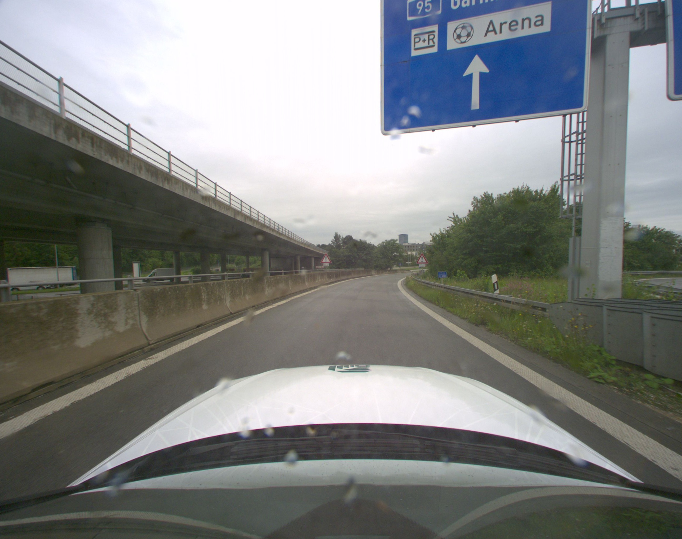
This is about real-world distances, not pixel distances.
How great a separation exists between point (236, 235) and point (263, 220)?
3765mm

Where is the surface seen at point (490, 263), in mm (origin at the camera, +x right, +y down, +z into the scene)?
(12220, -358, 21479)

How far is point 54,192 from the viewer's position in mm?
9826

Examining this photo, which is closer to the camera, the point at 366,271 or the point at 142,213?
the point at 142,213

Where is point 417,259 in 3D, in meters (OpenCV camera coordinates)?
(7.07, -0.82, 25.06)

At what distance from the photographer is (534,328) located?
5.31m

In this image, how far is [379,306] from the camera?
9754 mm

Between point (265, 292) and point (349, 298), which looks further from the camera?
point (349, 298)

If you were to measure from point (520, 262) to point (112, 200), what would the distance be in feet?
83.8

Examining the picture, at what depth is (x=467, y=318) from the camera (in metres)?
7.59

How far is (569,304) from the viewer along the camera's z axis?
4789mm

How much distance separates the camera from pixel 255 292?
31.8ft

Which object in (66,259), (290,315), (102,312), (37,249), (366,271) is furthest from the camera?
(66,259)

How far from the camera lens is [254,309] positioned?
8716 millimetres

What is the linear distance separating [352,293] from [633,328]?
11414 mm

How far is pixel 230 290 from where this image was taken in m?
7.90

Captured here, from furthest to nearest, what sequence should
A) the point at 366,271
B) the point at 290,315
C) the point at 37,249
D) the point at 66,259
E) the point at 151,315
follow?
1. the point at 66,259
2. the point at 37,249
3. the point at 366,271
4. the point at 290,315
5. the point at 151,315

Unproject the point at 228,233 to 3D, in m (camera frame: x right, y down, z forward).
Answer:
(-12.00, -3.48, 26.09)

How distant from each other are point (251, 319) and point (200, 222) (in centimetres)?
1673

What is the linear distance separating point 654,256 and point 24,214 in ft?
212

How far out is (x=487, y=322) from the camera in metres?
6.63

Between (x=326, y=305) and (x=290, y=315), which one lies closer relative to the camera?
(x=290, y=315)

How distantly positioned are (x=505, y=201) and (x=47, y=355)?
2375cm
